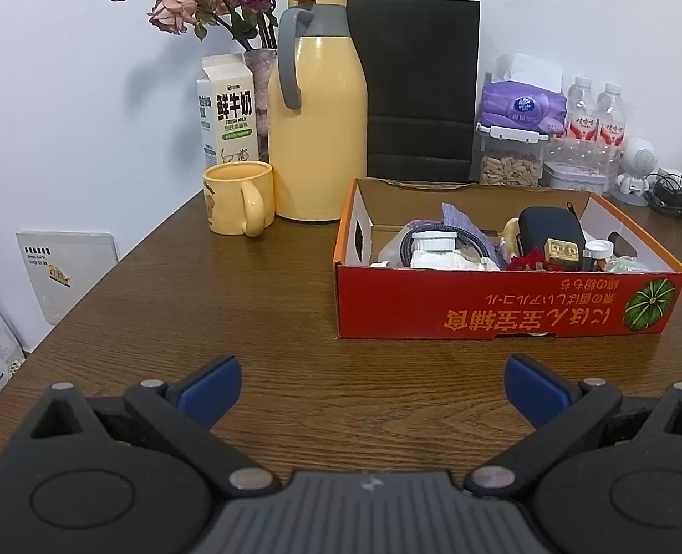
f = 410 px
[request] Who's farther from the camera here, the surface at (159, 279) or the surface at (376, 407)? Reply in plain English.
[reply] My answer is the surface at (159, 279).
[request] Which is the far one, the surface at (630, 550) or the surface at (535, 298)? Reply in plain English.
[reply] The surface at (535, 298) lies farther out.
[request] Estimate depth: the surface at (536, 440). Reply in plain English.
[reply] 6.8 cm.
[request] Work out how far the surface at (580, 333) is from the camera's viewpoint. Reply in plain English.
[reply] It's about 32.7 cm away.
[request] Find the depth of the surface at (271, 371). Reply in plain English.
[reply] The depth is 31.6 cm.
